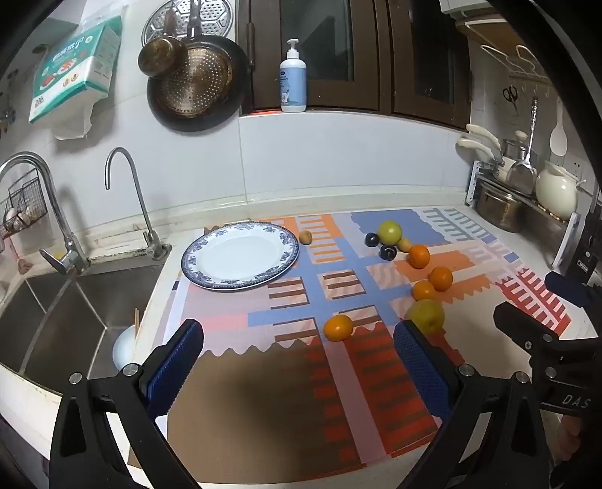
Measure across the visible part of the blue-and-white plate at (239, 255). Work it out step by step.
True size ~ 21.7 cm
Edge pixels: (181, 268), (298, 243)
Size in the image = sqrt((298 - 181)**2 + (268 - 243)**2) = 120 px
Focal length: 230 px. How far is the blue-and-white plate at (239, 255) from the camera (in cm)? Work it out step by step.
Depth = focal length * true size / size in the image = 230 * 21.7 / 120 = 41.6 cm
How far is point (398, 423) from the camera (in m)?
0.168
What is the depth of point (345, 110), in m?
0.504
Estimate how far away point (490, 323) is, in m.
0.251
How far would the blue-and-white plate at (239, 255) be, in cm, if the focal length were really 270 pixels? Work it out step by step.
Depth = focal length * true size / size in the image = 270 * 21.7 / 120 = 48.8 cm
